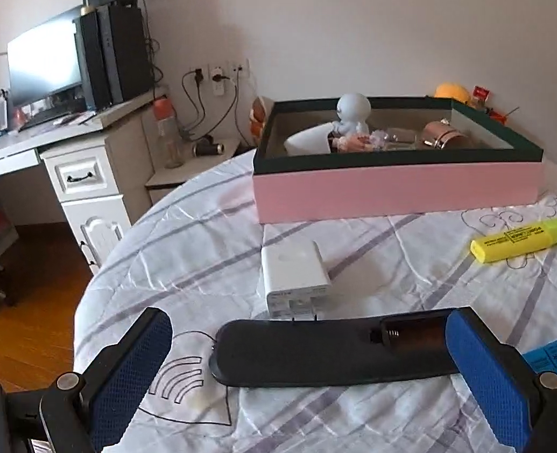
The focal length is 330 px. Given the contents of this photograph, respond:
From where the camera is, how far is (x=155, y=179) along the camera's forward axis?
1163mm

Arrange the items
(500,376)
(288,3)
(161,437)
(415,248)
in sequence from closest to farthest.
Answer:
1. (500,376)
2. (161,437)
3. (415,248)
4. (288,3)

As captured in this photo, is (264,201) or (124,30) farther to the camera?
(124,30)

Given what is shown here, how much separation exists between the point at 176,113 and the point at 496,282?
1413 millimetres

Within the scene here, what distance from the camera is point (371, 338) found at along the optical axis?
0.159 meters

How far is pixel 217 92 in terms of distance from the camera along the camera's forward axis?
51.14 inches

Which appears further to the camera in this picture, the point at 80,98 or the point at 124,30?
the point at 80,98

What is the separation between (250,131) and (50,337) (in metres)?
1.240

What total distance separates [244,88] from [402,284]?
4.152 feet

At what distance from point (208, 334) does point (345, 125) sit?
1.073 ft

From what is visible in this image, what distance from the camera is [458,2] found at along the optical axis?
1.007 metres

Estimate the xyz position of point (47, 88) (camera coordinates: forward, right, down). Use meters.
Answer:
(1.146, -1.069, -0.608)

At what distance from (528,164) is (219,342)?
0.989 ft

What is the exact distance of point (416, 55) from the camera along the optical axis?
1160 millimetres

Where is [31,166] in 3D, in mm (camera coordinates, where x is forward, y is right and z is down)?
(918, -877, -199)

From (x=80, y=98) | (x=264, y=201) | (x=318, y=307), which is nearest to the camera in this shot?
(x=318, y=307)

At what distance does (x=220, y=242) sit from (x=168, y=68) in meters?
1.274

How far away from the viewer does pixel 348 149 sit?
0.356 m

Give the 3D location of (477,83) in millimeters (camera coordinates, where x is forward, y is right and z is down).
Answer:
(1184, 877, -637)

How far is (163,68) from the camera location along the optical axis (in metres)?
1.255

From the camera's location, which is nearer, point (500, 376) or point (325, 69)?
point (500, 376)

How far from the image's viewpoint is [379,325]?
0.166 m

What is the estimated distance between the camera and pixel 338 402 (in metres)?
0.141
